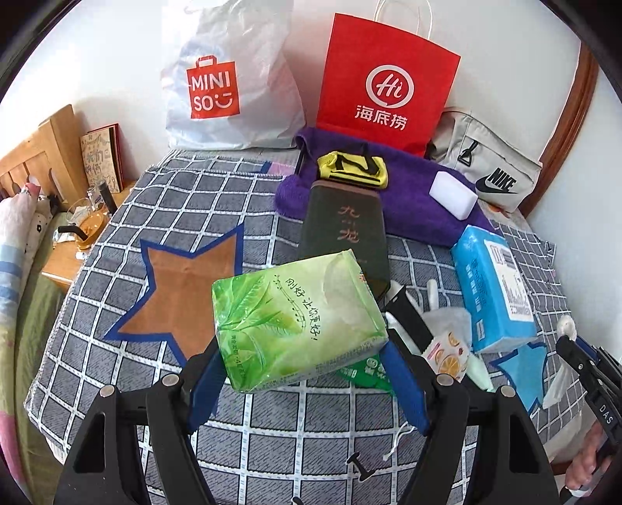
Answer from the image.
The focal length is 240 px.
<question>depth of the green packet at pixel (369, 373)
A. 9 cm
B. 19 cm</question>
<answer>B.</answer>
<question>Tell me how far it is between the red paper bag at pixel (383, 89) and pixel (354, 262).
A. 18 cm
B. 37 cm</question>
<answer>B.</answer>
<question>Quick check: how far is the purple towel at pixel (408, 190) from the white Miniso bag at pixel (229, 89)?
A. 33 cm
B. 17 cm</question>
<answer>A.</answer>
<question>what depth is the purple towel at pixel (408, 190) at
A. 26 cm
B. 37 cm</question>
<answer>B.</answer>
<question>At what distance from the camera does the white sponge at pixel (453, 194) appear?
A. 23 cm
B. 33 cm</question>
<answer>B.</answer>
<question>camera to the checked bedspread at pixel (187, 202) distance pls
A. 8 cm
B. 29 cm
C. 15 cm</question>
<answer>B.</answer>
